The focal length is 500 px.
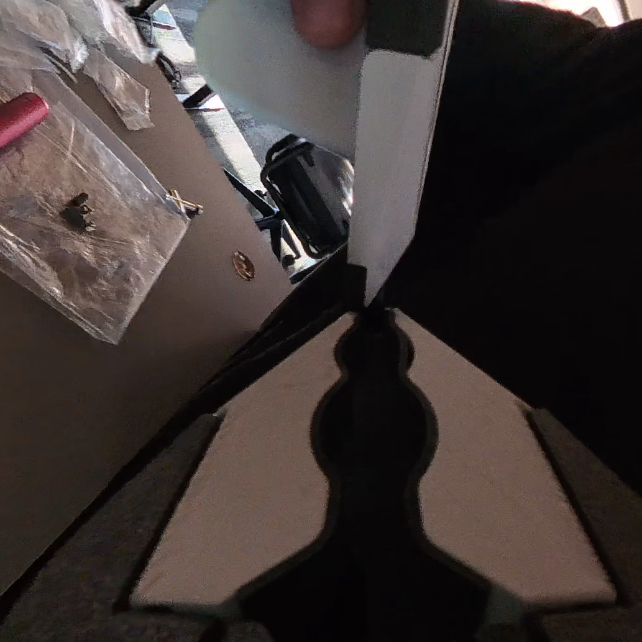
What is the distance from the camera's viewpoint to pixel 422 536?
0.223ft

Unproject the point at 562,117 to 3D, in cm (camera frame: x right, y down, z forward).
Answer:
(15.7, -12.9, 31.4)

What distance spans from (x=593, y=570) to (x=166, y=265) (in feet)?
1.506

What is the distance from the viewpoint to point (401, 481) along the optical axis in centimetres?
26.6

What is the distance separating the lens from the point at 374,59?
106 mm

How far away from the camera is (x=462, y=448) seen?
83mm

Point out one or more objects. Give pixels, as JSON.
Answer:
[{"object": "clear plastic bag", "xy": [57, 216]}]

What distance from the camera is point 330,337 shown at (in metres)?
0.119

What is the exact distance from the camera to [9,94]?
0.415m

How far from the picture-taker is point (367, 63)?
10.6cm

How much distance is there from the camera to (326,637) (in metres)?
0.253

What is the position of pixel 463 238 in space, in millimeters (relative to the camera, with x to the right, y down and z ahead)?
(96, -52, 323)
